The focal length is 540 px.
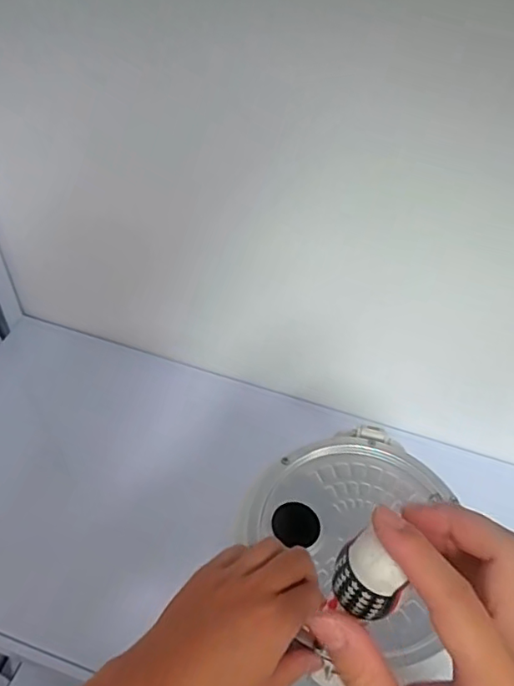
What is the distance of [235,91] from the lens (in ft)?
2.507

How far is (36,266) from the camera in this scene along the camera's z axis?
0.807 m

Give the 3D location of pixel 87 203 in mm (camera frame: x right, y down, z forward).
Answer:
(-244, -201, 783)

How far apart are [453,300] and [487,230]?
0.110m

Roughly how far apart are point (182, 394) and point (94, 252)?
26.2 cm

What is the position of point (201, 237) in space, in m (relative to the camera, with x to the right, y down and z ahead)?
(-0.088, -0.167, 0.860)

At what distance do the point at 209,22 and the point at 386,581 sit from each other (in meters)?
0.703

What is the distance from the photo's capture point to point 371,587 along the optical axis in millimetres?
245

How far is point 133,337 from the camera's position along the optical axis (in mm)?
903

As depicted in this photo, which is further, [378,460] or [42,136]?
[42,136]

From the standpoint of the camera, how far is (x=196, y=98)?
0.752 meters

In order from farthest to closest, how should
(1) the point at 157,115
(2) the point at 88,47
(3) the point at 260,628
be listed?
(1) the point at 157,115, (2) the point at 88,47, (3) the point at 260,628

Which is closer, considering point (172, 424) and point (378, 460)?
point (378, 460)

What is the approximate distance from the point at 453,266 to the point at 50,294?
61.4cm

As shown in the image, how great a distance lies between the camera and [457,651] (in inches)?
8.59

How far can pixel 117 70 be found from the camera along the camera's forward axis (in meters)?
0.705

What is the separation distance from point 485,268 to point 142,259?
20.21 inches

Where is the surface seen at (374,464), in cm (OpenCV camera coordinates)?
(10.8, 11.2, 50.3)

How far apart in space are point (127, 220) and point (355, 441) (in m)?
0.503

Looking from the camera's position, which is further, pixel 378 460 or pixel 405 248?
pixel 405 248

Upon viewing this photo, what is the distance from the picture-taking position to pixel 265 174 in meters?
0.835

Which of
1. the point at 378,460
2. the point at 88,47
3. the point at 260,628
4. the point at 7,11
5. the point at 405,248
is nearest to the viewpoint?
the point at 260,628

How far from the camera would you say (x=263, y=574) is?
370mm
